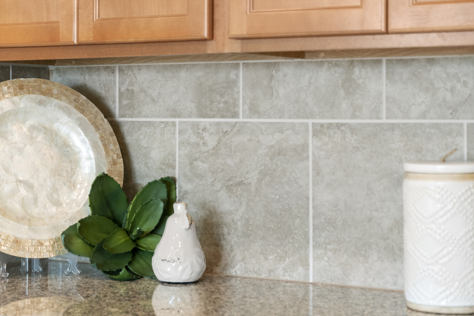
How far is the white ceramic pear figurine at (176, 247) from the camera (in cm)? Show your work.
Opposite edges: (173, 204), (197, 280)
True span: about 17.6 cm
Apparent span = sqrt((197 - 173)^2 + (280 - 204)^2) = 80 px
Focal length: about 1200 px
Distance from the camera = focal length * true span / apparent span = 1200 * 17.6 / 80 = 264.0 cm
